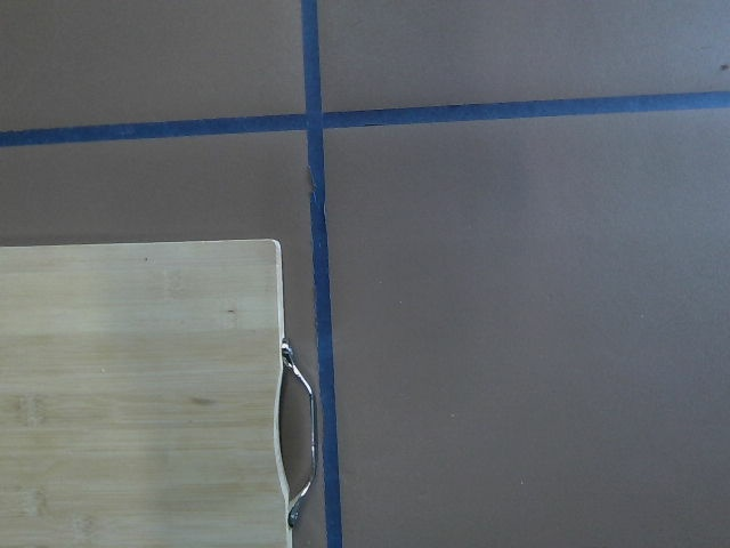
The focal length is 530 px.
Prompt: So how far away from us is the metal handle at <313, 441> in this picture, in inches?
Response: The depth is 13.3 inches.

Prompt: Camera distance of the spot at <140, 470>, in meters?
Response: Roughly 0.330 meters from the viewpoint.

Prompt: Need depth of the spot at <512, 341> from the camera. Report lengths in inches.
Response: About 13.3 inches from the camera.

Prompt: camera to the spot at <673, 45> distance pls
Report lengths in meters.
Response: Its depth is about 0.334 meters.

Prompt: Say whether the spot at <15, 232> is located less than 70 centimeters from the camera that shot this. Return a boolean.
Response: True

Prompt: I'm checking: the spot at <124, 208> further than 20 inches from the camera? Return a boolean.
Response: False

